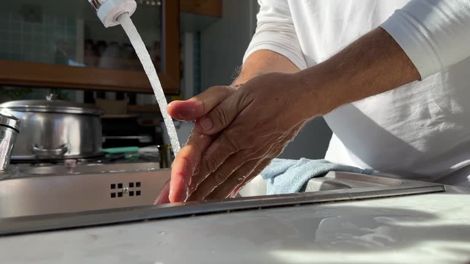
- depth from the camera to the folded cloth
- The depth is 804 millimetres.
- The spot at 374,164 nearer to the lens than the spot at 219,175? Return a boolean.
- False
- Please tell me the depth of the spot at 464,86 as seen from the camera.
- The depth is 788 millimetres.
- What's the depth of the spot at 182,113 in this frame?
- That's 635 millimetres.
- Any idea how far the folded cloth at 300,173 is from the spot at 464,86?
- It's about 277 millimetres.
